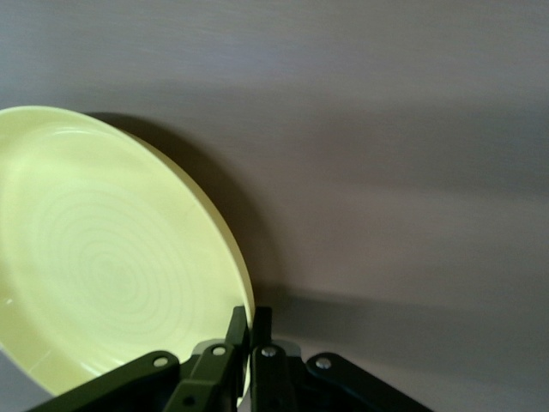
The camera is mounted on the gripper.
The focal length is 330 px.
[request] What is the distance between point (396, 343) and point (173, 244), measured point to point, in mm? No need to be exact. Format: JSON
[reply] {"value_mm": 113}
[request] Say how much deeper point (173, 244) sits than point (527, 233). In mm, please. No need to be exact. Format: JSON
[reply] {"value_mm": 36}
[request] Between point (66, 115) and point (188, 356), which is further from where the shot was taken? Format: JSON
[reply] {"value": "point (188, 356)"}
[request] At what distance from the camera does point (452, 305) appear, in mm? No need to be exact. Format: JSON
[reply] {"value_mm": 137}
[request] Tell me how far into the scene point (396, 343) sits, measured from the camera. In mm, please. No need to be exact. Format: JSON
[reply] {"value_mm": 150}
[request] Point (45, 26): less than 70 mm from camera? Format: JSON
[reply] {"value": false}
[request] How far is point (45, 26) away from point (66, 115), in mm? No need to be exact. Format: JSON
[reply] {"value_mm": 45}
